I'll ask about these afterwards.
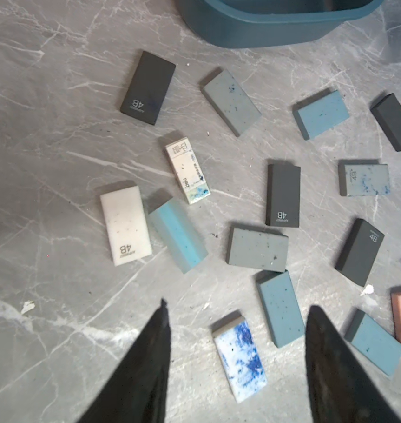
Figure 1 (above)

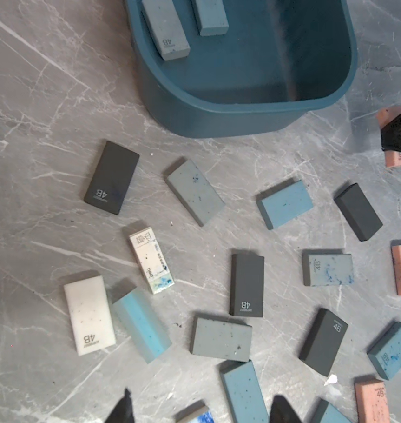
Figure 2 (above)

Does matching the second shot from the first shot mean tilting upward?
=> yes
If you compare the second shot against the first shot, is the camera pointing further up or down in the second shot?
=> up
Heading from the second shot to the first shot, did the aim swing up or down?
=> down
